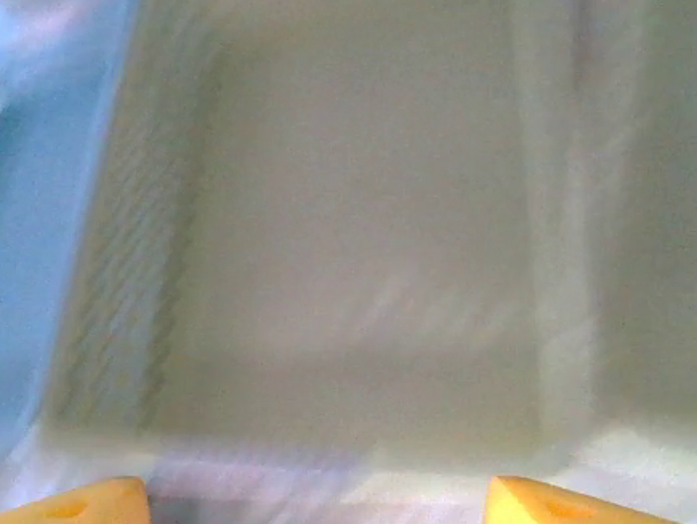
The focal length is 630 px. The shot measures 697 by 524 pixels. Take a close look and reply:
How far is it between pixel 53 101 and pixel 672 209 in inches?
16.78

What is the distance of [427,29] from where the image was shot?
0.360m

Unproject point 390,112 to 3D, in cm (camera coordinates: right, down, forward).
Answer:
(2.2, -8.1, 34.6)

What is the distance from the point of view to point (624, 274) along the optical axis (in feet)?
0.866

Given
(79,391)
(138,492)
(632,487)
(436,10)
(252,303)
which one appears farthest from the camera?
(436,10)

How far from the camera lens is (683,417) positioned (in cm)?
23.6

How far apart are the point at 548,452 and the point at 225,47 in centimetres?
32.9

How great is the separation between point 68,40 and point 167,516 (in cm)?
32.0

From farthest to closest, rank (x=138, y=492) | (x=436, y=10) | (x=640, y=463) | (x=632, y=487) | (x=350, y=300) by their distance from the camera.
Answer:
1. (x=436, y=10)
2. (x=350, y=300)
3. (x=632, y=487)
4. (x=640, y=463)
5. (x=138, y=492)

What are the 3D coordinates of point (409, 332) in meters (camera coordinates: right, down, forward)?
(0.027, 0.032, 0.289)

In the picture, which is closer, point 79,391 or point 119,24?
point 79,391

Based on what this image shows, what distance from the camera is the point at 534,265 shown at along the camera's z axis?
0.914 ft

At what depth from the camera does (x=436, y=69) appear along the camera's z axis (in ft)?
1.133

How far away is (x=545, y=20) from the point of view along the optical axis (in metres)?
0.333

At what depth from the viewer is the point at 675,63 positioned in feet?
0.960

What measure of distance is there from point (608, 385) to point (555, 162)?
10.4cm

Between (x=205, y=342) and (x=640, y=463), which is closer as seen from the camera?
(x=640, y=463)

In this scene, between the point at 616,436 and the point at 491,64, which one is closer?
the point at 616,436

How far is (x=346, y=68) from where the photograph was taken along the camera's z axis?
1.219 feet

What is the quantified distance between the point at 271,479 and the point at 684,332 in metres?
0.166

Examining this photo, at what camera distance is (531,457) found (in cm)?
17.4

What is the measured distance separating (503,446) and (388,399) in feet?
0.174

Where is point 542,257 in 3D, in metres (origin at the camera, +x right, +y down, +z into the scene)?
(0.084, -0.002, 0.278)
